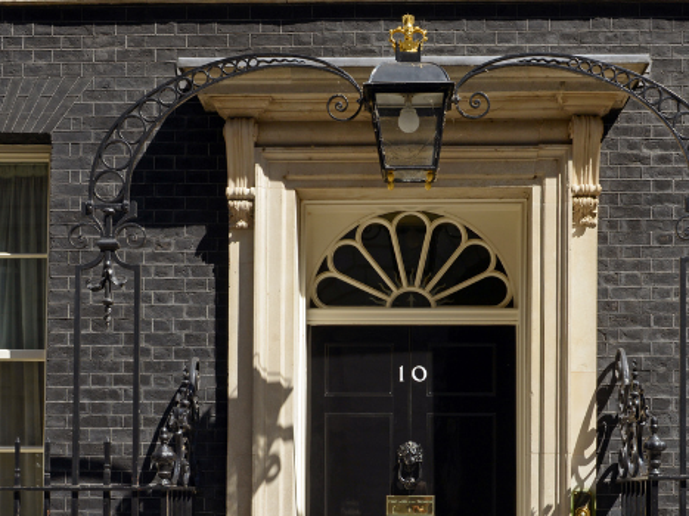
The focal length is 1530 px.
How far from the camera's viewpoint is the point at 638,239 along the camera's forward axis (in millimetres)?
7633

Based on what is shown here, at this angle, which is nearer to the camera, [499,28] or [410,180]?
[410,180]

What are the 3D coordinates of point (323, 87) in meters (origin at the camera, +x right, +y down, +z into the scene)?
(-0.10, -0.83, 7.42)

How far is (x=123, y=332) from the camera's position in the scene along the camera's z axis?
783cm

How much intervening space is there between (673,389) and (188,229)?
258 cm

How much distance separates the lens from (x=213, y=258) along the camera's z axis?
7.81 m

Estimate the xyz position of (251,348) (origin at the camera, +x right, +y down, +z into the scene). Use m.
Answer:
(-0.46, 0.45, 7.66)

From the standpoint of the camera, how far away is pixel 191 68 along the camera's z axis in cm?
724

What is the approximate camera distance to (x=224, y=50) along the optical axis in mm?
7945

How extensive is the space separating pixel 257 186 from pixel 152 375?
109 cm

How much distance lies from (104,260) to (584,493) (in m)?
2.57

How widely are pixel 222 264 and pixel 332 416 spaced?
1.00 meters

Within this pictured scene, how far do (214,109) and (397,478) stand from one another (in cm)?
211

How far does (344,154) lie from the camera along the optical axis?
7.68 metres

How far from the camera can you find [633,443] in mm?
7181

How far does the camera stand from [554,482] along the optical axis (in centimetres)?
745

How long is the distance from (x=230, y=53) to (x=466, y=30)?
1.22m

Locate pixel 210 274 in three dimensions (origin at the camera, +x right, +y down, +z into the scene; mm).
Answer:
(-680, 86, 7799)

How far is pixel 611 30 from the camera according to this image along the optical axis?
25.6 feet

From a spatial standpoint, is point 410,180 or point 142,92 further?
point 142,92
